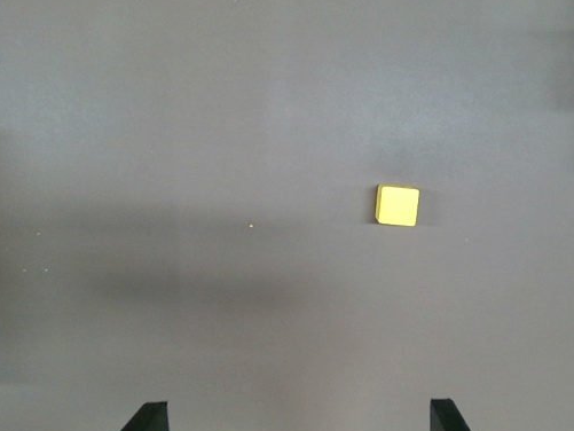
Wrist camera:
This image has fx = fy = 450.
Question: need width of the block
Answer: 5.8 cm

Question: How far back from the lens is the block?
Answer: 59.4 cm

